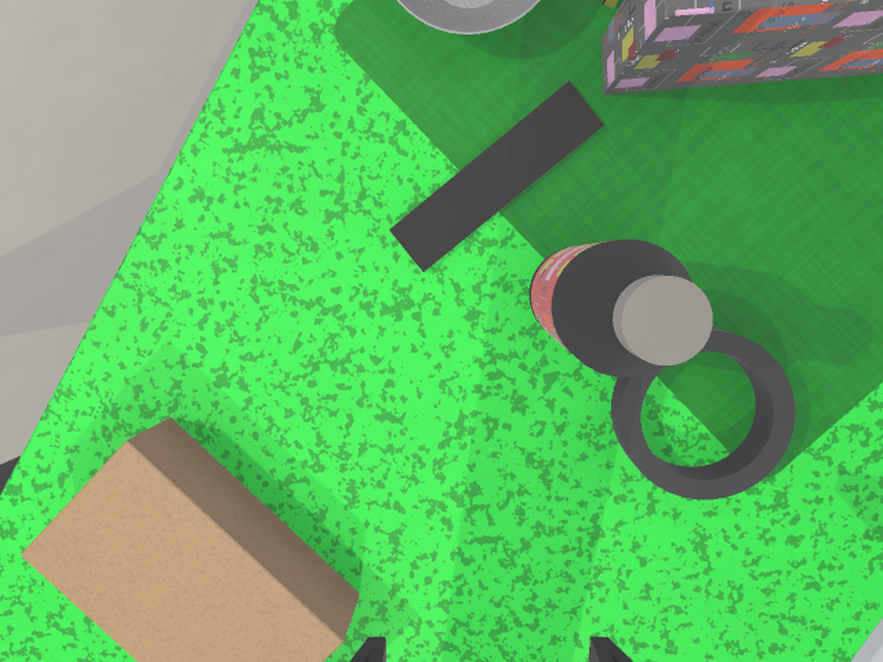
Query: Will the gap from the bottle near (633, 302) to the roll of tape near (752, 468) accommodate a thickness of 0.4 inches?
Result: Yes.
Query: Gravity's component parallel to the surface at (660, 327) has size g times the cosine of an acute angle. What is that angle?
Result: 90 degrees.
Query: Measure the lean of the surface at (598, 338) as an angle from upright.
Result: 24 degrees.
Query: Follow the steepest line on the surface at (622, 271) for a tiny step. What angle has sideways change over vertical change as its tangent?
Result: 24 degrees.
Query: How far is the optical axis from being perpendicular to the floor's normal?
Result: 83 degrees.
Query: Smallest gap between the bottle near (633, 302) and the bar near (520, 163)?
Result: 1.6 inches.
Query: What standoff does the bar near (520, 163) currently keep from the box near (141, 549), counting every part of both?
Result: 7.1 inches.
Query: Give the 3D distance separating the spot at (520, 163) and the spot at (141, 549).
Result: 12.3 inches.
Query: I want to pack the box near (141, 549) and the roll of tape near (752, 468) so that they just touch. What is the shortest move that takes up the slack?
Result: 7.6 inches.
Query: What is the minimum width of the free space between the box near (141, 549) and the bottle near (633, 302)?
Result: 8.1 inches.
